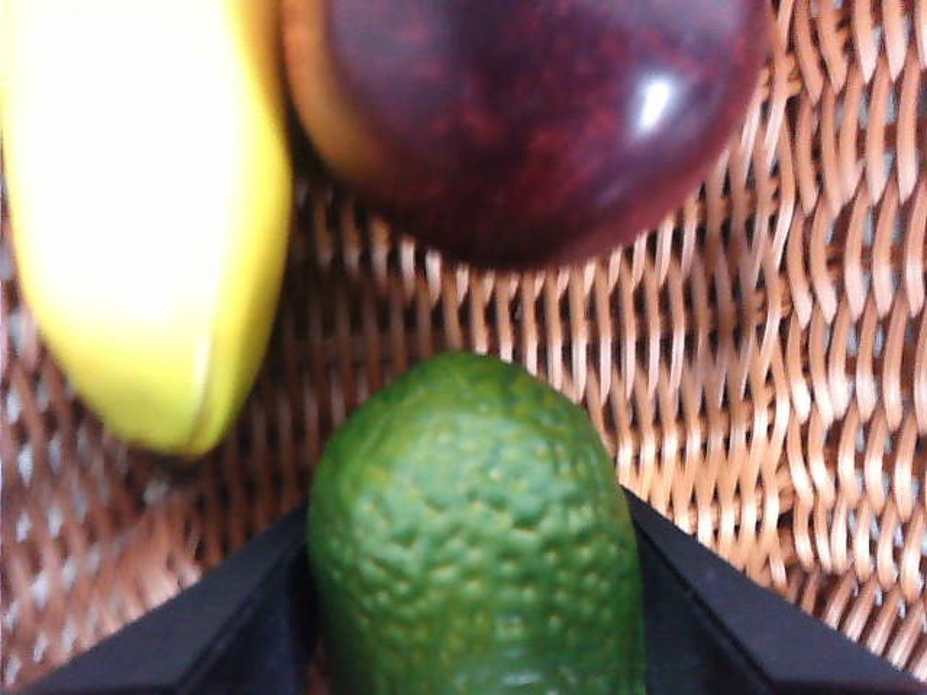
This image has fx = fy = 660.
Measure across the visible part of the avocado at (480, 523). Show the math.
Actual span ≈ 4.7 cm
Edge pixels: (307, 523), (632, 523)
Span in pixels = 632 - 307 = 325 px
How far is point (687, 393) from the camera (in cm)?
14.2
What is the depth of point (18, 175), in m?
0.091
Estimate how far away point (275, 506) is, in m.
0.136
